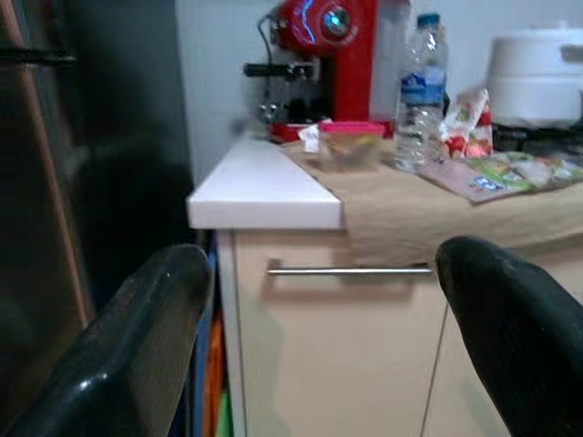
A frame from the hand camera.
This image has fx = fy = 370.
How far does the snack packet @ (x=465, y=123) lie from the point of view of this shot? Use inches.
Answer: Its depth is about 21.3 inches.
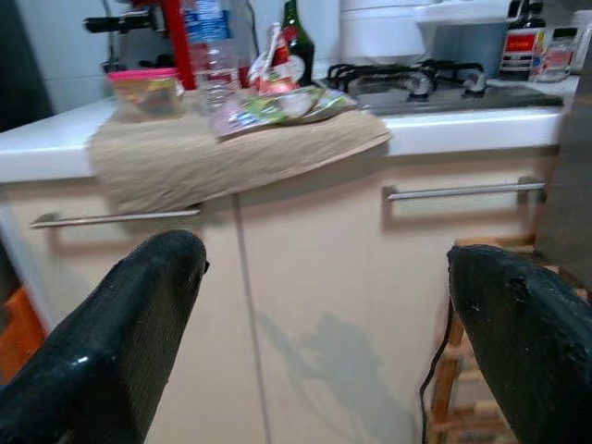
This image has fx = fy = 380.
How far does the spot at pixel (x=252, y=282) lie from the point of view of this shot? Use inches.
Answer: Its depth is about 20.7 inches.
